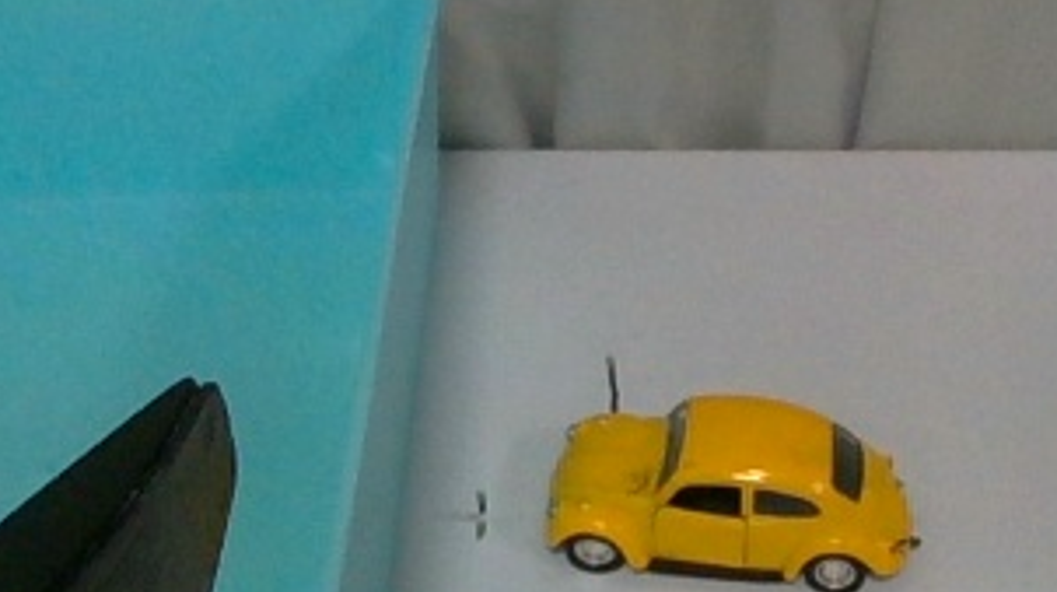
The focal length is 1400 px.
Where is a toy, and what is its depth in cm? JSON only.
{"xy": [736, 488], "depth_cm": 38.8}
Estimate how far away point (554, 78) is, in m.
0.583
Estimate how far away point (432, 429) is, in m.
0.454
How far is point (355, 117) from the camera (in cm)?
53.8
